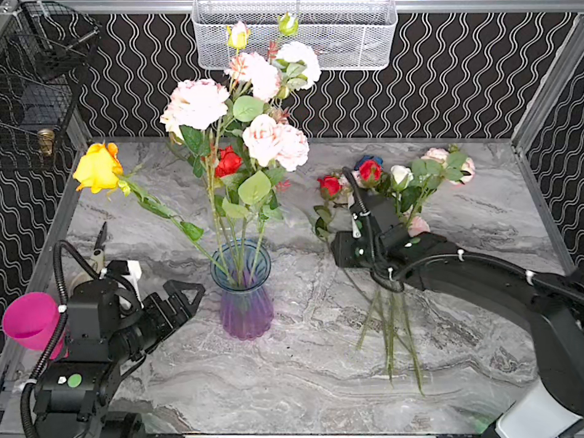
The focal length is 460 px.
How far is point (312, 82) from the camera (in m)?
0.683
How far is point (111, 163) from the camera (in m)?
0.634
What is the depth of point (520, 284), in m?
0.526
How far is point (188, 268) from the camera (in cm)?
99.1
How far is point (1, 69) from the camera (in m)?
0.918
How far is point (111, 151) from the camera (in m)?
0.644
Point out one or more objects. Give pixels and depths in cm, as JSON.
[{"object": "pink rose spray", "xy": [452, 163], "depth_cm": 106.6}, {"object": "brass padlock", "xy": [47, 135], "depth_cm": 83.4}]
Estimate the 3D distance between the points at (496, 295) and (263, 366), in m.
0.475
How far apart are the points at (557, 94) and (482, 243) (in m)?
0.417
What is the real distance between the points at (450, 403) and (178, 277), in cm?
57.5
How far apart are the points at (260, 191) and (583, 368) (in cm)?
41.8
